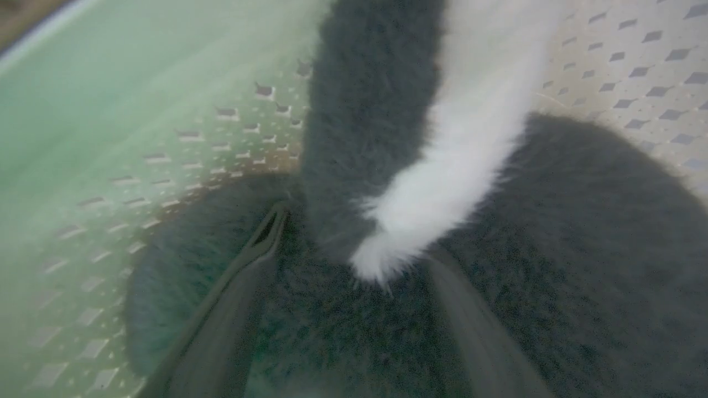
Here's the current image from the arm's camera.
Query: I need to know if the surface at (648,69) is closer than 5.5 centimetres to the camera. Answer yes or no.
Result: no
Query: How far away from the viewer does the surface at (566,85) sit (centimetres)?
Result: roughly 13.6 centimetres
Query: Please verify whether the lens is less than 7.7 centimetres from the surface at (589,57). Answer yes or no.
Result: no
